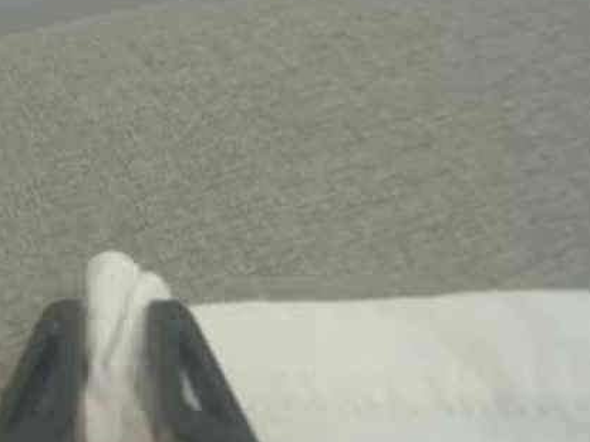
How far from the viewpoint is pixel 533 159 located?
5.74 inches

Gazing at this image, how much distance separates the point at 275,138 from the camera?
5.40 inches

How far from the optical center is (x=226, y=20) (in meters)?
0.16

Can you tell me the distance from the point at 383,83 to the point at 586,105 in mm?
43

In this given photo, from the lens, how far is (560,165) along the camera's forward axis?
0.15m

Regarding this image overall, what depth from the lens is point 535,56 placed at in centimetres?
17.3

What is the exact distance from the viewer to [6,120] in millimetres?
127

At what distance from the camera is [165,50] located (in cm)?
15.0

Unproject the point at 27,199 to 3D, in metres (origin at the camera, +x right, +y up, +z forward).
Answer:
(-0.046, 0.004, 0.115)

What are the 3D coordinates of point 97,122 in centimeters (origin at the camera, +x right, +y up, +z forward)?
(-3.8, 1.9, 13.1)

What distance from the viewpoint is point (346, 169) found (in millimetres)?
135

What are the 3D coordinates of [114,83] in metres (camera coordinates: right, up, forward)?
(-0.037, 0.028, 0.140)

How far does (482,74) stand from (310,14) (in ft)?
0.13

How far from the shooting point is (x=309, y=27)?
0.17 metres
